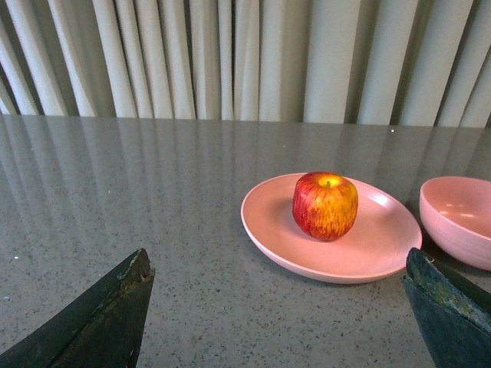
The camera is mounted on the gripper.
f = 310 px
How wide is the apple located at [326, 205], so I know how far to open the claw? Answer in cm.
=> ~6.7 centimetres.
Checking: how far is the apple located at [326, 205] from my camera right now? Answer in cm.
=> ~30.4 centimetres.
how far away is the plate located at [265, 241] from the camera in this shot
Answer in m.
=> ~0.324 metres.
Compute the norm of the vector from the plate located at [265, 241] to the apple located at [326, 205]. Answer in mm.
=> ~74 millimetres.
